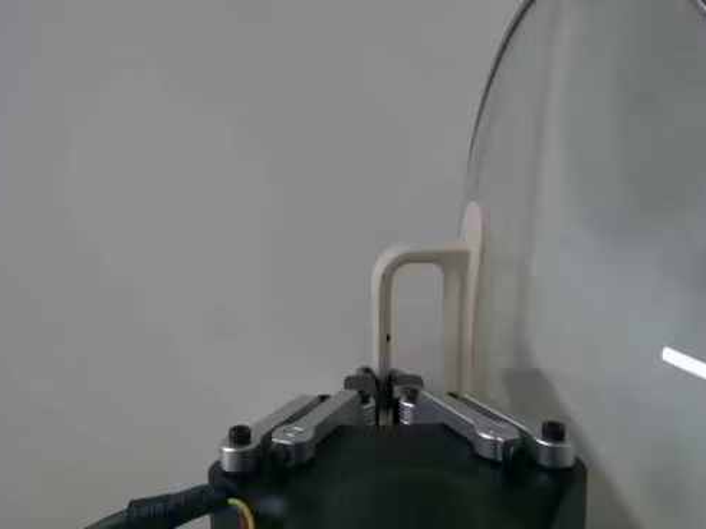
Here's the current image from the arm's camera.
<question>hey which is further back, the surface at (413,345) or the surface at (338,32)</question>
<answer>The surface at (413,345).</answer>
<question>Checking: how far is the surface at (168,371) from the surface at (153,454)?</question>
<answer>15.5 centimeters.</answer>
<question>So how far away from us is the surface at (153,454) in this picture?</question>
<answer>75.5 centimeters.</answer>
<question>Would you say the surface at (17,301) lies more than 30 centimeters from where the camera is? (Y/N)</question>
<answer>Y.</answer>
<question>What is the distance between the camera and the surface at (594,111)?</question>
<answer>42.2 centimeters.</answer>
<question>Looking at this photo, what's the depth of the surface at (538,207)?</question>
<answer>57.8 centimeters.</answer>
